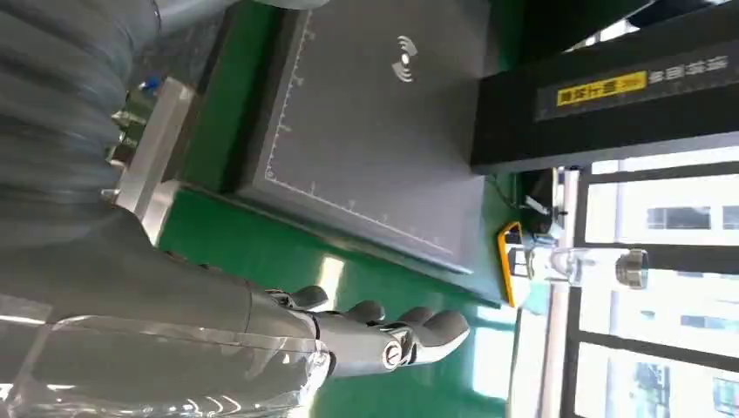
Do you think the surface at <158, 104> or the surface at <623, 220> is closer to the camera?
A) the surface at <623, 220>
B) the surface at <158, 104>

B) the surface at <158, 104>

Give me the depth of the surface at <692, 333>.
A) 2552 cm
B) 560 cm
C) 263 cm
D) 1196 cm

C) 263 cm

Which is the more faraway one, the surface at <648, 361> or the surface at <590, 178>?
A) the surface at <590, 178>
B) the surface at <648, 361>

A) the surface at <590, 178>

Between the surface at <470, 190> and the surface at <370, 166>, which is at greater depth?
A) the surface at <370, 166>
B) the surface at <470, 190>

B) the surface at <470, 190>

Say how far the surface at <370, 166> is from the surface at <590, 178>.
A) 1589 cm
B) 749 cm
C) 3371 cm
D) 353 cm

D) 353 cm

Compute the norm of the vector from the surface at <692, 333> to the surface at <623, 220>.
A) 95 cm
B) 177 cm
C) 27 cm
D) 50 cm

A) 95 cm

